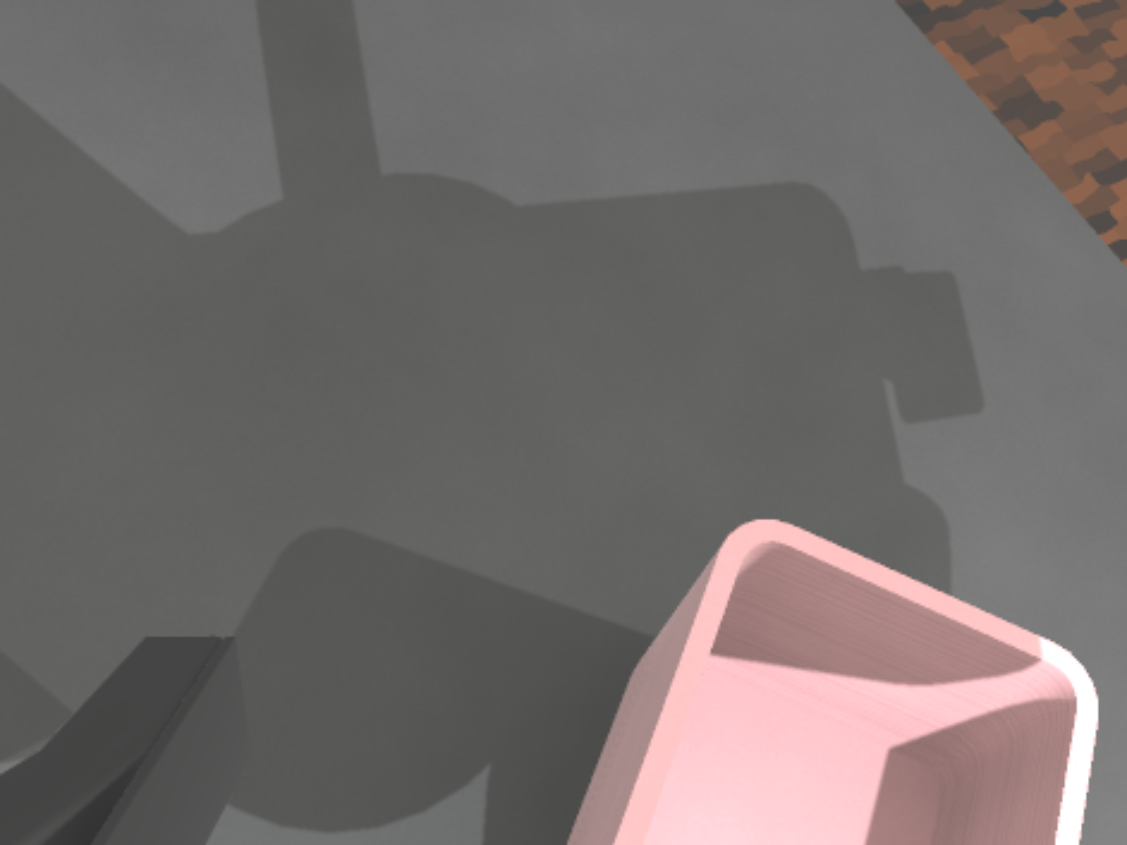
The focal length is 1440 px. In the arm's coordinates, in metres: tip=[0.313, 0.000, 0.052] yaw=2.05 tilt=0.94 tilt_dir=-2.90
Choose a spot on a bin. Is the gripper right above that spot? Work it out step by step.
Bin: pixel (831, 762)
Spot straight below the gripper: (646, 815)
Error right in the picture ≈ 0.046 m
Error up in the picture ≈ 0.027 m
Picture right, in the arm's axes = (cos(yaw), sin(yaw)) = (cos(2.05), sin(2.05)) = (-0.461, 0.887)
Picture up, in the arm's axes = (-sin(yaw), cos(yaw)) = (-0.887, -0.461)
Move = error right × picture right + error up × picture up = 0.046 × (-0.461, 0.887) + 0.027 × (-0.887, -0.461) = (-0.045, 0.028) m
Target = tip + move = (0.313, 0.000) + (-0.045, 0.028) = (0.268, 0.028) m
Length of the move = √((-0.045)² + 0.028²) = 0.053 m
Lined up (within 0.02 m)? 0.053 ≥ 0.02, so no
